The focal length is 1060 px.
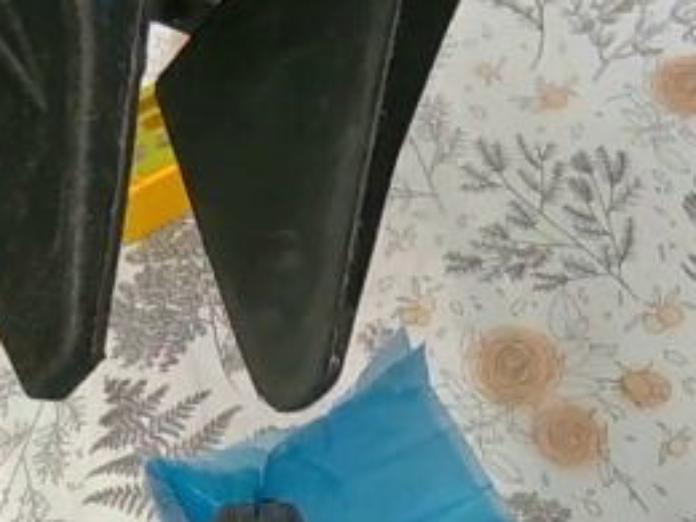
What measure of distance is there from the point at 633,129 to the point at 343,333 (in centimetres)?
40.7

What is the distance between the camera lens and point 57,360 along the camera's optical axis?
13.0 cm

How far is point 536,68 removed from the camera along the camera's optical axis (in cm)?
57.1

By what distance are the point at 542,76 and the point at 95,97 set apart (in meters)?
0.46

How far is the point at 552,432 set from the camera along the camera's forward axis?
44.8 centimetres

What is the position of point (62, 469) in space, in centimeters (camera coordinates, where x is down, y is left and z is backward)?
(9.6, 13.1, -46.9)

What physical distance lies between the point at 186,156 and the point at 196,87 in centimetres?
1.2

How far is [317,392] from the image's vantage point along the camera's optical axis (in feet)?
0.53

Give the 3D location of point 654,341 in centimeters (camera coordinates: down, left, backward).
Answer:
(3.6, -13.3, -46.7)

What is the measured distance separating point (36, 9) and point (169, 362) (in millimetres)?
370

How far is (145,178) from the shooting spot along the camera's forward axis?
523 millimetres

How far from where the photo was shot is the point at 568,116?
54.9 cm

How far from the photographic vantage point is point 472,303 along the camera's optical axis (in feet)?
1.61

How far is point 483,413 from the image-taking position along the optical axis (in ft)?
1.50

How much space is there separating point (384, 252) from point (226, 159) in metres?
0.34

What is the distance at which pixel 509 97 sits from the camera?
56.2cm

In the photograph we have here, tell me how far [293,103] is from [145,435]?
0.33m

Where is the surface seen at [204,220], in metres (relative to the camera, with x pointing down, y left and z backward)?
(-0.007, 0.025, -0.183)
